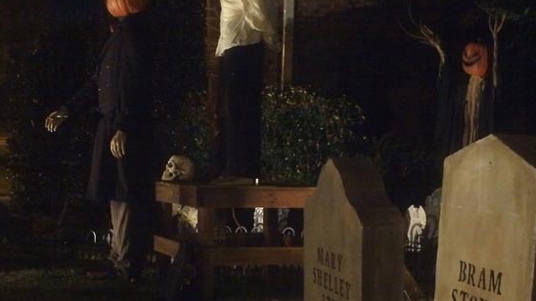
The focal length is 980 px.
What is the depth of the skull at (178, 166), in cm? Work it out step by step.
Edge pixels: (161, 174), (195, 174)
Actual size: about 27.5 cm
Apparent size = 195 - 161 = 34 px
Depth = focal length * actual size / apparent size = 980 * 27.5 / 34 = 792.6 cm
